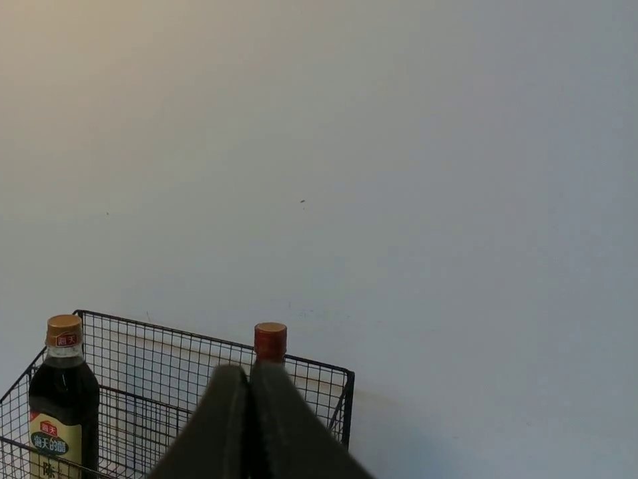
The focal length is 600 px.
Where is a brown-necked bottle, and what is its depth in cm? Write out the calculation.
Location: (64, 385)
Opposite edges: (28, 398), (99, 398)
Apparent span = 99 − 28 = 71 px
Actual span ≈ 6.9 cm
Depth = focal length × actual span / apparent span = 600 × 6.9 / 71 = 58.3 cm
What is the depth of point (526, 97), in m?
0.516
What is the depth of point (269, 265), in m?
0.667
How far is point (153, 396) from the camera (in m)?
0.791
